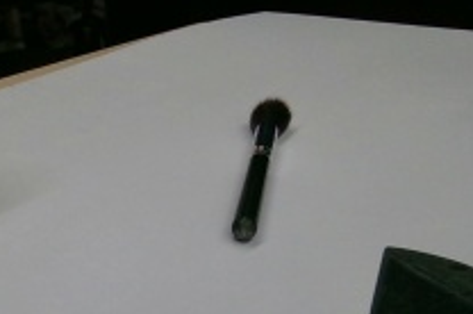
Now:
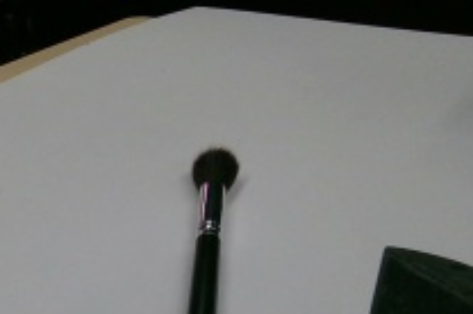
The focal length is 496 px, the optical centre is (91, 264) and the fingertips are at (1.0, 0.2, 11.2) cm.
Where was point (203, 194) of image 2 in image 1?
[257, 131]
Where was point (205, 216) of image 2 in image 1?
[258, 144]
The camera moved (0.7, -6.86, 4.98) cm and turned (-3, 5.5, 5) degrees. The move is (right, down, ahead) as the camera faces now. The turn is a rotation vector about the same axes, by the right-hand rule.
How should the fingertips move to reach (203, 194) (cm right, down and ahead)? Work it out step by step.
In image 1: (257, 131)
Lens distortion: small
Corrected for the turn = (257, 131) rotated by (3, -5.5, -5) degrees = (195, 95)
Parallax in y = 95 - 194 = -99 px
Pixels from centre = 95 - 264 = -169 px
Depth = (focal length × move down - pixels from centre × move ahead) / parallax = (496 × (-6.86) - (-169) × 4.98) / (-99) = (-3402.56 - (-841.62)) / (-99) = -2560.94 / (-99) = 25.9 cm
Right of the camera = (x - centre x) × depth / focal length = (203 - 91) × 25.9 / 496 = 5.8 cm
Down from the camera = (y - centre y) × depth / focal length = (194 - 264) × 25.9 / 496 = -3.7 cm
From the fingertips = (right, down, depth) - fingertips = (5.8, -3.7, 25.9) - (1.0, 0.2, 11.2) = (4.8, -3.9, 14.7) cm
Between the fingers? no
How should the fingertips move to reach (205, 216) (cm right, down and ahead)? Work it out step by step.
In image 1: (258, 144)
Lens distortion: small
Corrected for the turn = (258, 144) rotated by (3, -5.5, -5) degrees = (197, 108)
Parallax in y = 108 - 216 = -108 px
Pixels from centre = 108 - 264 = -156 px
Depth = (focal length × move down - pixels from centre × move ahead) / parallax = (496 × (-6.86) - (-156) × 4.98) / (-108) = (-3402.56 - (-776.88)) / (-108) = -2625.68 / (-108) = 24.3 cm
Right of the camera = (x - centre x) × depth / focal length = (205 - 91) × 24.3 / 496 = 5.6 cm
Down from the camera = (y - centre y) × depth / focal length = (216 - 264) × 24.3 / 496 = -2.4 cm
From the fingertips = (right, down, depth) - fingertips = (5.6, -2.4, 24.3) - (1.0, 0.2, 11.2) = (4.6, -2.6, 13.1) cm
Between the fingers? no
